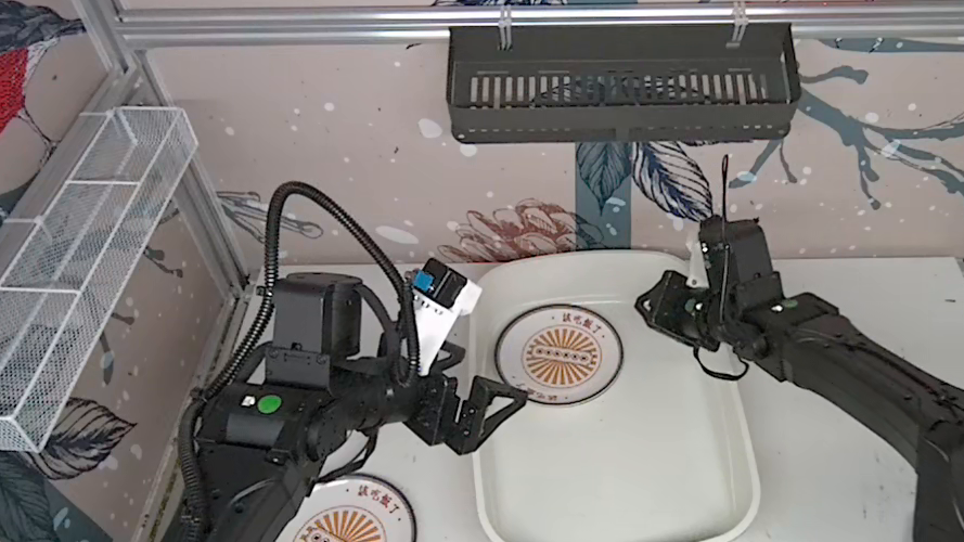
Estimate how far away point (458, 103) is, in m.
0.948
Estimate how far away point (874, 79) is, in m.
1.028
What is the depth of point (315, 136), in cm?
108.9
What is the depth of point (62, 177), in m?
0.832
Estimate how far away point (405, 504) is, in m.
0.969
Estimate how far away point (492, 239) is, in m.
1.236
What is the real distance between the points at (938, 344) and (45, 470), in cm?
115.1
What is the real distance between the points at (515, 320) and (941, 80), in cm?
65.6
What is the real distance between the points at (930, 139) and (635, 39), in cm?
46.4
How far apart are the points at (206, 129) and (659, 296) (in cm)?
67.8
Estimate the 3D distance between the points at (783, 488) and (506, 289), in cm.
46.2
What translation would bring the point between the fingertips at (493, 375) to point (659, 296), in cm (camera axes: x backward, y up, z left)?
-10.8, 8.2, -17.2
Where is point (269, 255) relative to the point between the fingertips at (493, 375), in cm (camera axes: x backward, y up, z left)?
17.7, 9.7, 14.8
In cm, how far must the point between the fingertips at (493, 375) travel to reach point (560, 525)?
27.1
